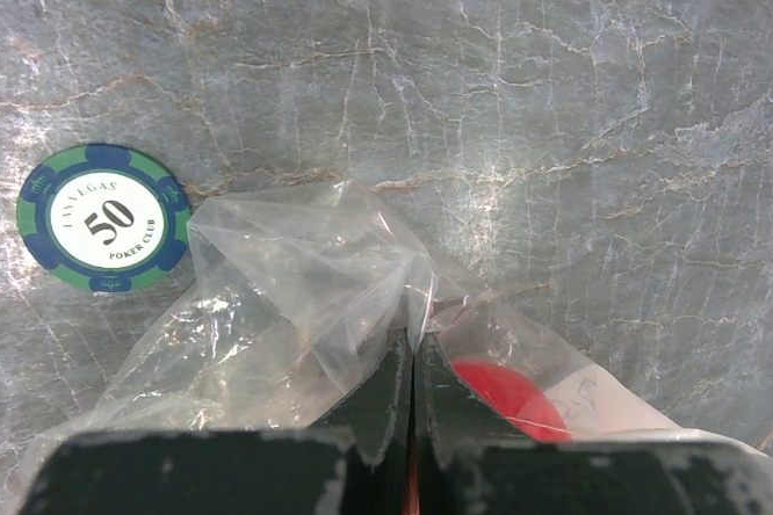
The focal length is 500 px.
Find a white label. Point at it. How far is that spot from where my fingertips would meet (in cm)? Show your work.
Where the fingertips would meet: at (414, 342), depth ≈ 14.9 cm
White label: at (107, 214), depth ≈ 13.2 cm
Ahead = object depth − fingertip depth = 13.2 − 14.9 = -1.7 cm
Right of the fingertips ≈ -8.1 cm
Down from the fingertips ≈ -3.6 cm
Distance = √(ahead² + right² + down²) = √((-1.7)² + (-8.1)² + (-3.6)²) = 9.0 cm
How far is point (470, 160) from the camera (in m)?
0.177
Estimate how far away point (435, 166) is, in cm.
17.2
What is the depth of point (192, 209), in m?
0.143
